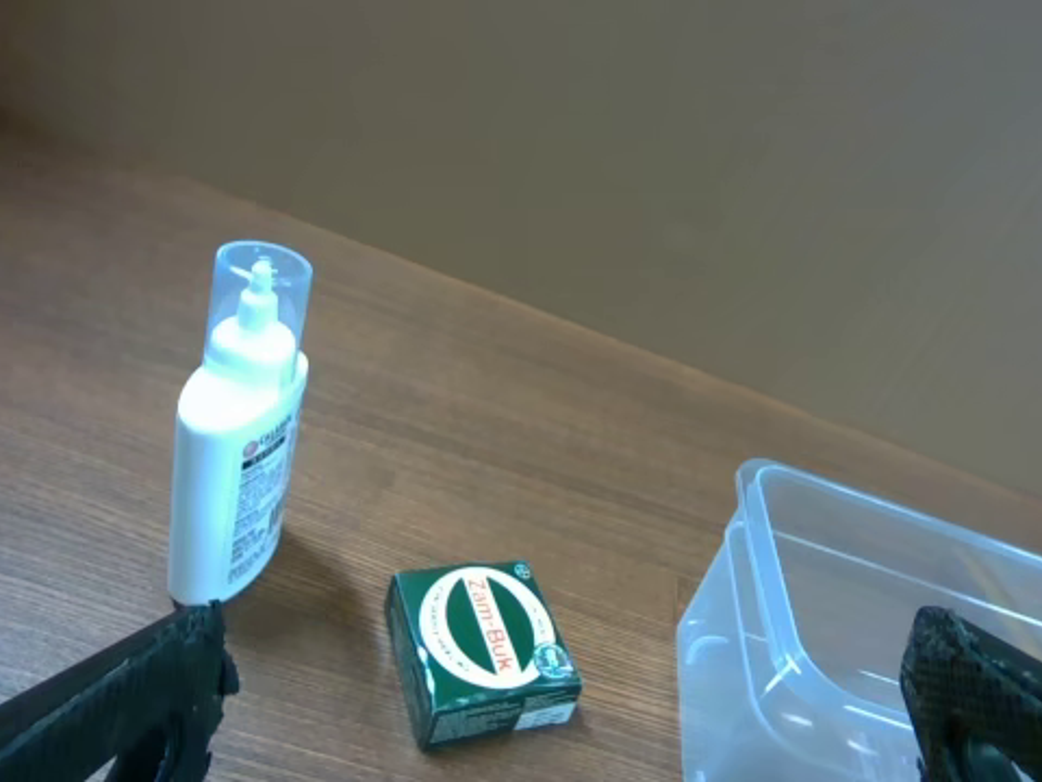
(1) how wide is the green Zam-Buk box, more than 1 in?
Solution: Yes.
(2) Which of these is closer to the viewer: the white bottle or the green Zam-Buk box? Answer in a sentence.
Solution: I'd say the white bottle.
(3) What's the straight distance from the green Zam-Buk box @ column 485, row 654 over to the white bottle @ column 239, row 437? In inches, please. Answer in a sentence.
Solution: My estimate is 4.7 in.
